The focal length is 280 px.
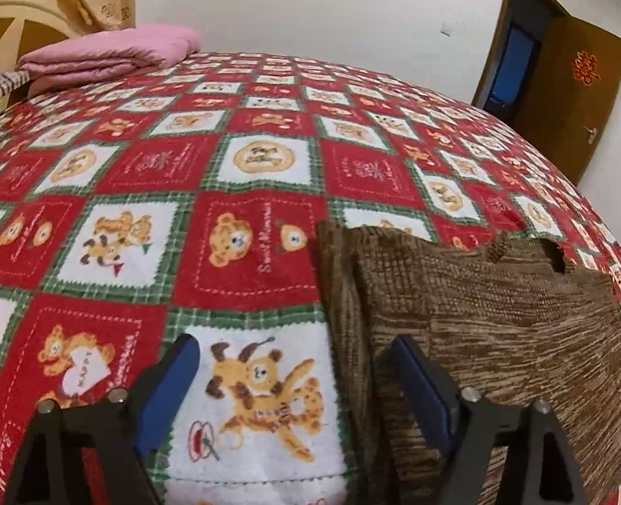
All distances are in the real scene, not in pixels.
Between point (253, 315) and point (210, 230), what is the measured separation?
2.58 inches

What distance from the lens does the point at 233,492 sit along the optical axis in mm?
72

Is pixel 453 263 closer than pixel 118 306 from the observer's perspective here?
No

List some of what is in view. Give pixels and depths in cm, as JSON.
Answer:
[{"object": "bedspread", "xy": [141, 189], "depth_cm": 18.2}, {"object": "brown garment", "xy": [484, 331], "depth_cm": 14.1}, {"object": "folded pink blanket", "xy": [113, 56], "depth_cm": 42.4}]

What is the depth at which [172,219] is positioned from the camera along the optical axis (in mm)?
166

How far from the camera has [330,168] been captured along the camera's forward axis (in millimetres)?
234

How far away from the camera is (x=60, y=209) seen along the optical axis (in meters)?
0.152

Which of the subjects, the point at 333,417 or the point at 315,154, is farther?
the point at 315,154

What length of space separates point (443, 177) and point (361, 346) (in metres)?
0.267

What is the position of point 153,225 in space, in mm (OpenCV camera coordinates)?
(-101, -19, 160)

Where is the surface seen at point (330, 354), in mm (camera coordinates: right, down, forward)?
(10, 47, 124)

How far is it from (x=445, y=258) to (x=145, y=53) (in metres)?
0.730

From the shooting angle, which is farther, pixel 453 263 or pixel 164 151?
pixel 164 151

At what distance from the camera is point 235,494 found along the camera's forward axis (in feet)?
0.236

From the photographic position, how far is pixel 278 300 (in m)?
0.141

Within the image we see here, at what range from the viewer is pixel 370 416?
0.330ft

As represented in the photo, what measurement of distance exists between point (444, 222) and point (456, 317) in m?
0.118

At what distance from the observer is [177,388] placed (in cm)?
8.3
